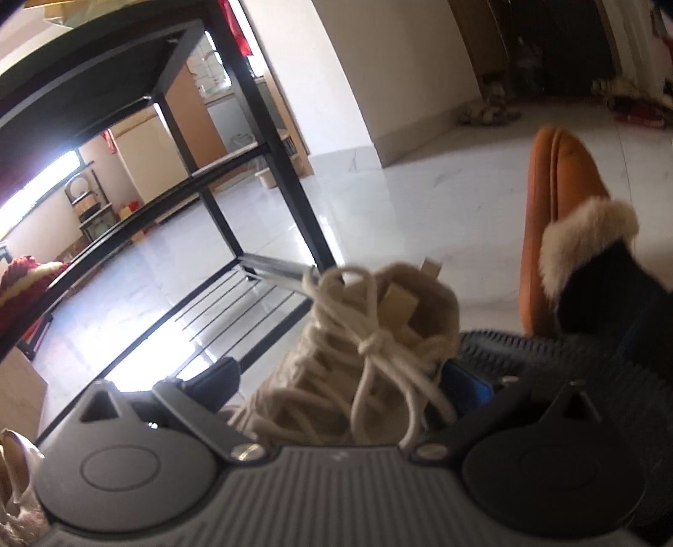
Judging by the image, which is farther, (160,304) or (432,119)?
(432,119)

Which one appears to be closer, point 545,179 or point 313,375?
point 313,375

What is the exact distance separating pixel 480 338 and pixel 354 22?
3.619ft

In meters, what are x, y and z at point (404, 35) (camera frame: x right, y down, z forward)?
(0.273, -1.028, 0.955)

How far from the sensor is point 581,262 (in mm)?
209

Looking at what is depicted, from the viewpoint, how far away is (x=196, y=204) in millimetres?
2185

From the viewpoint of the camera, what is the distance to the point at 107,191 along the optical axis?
217.6 centimetres

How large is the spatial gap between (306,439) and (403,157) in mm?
1108

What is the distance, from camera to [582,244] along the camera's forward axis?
0.202 meters

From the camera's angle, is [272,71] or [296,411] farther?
[272,71]

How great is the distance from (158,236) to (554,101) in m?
2.722

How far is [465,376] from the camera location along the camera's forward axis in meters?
0.115

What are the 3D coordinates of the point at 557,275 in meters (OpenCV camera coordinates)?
(0.188, -0.009, 0.219)

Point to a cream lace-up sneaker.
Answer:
(361, 349)

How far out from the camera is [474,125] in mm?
1180

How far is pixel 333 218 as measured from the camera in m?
0.783

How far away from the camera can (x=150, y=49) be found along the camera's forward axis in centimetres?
23.6

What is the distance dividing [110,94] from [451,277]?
22.59 inches

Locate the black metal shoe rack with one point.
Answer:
(253,269)
